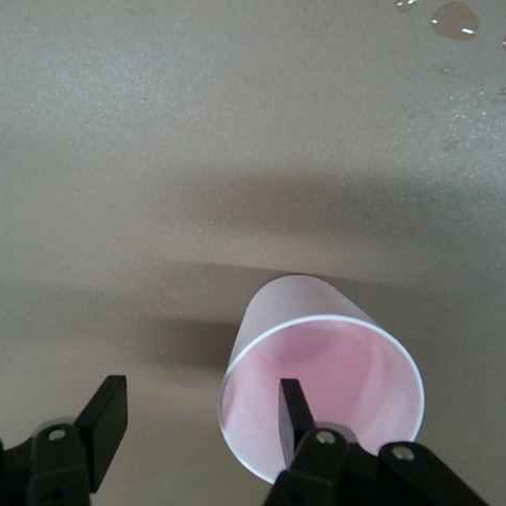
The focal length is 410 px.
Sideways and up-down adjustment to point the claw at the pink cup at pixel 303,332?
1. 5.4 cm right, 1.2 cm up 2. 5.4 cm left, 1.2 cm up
1. 5.4 cm right, 1.2 cm up
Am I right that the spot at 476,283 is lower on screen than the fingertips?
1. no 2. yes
1. no
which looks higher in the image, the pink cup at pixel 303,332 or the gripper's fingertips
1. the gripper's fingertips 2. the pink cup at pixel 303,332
2. the pink cup at pixel 303,332
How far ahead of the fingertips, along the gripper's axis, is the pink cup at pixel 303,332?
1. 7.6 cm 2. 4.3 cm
1. 7.6 cm
